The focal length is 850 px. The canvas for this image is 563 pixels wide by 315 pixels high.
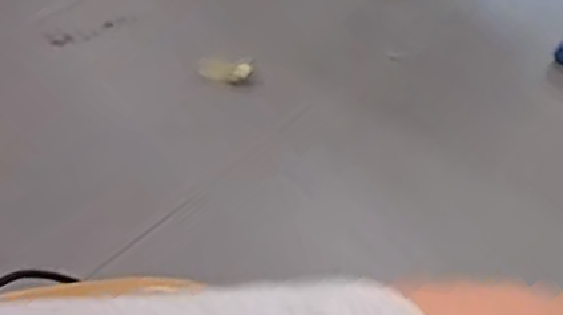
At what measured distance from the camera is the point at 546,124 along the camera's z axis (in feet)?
6.202

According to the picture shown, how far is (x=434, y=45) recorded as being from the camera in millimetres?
1795

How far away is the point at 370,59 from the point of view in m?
1.709

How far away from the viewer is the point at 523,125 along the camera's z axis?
6.261 feet

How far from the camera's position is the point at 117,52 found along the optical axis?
6.001 ft

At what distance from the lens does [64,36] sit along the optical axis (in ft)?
6.124

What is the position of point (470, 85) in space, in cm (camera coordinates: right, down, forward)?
(41.9, -15.9, 184.8)

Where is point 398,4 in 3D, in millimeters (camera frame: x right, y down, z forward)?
(266, -348, 1896)

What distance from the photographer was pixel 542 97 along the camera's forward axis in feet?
6.195

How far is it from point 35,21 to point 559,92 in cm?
116.0

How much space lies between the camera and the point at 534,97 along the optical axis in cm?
189.1

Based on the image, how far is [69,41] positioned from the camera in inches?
73.00

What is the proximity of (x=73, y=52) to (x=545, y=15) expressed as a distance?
130.0cm

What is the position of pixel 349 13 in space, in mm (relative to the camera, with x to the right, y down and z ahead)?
(145, -307, 1790)
